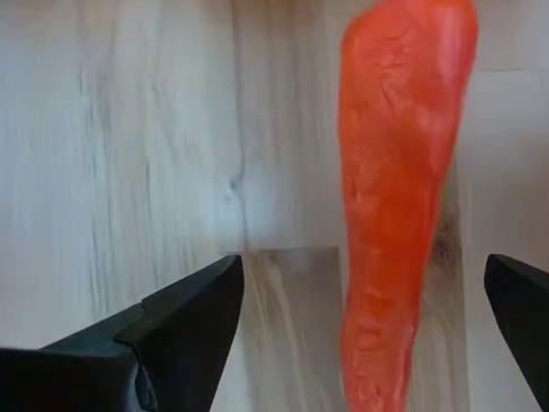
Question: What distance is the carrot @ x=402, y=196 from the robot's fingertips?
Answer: 2.6 centimeters.

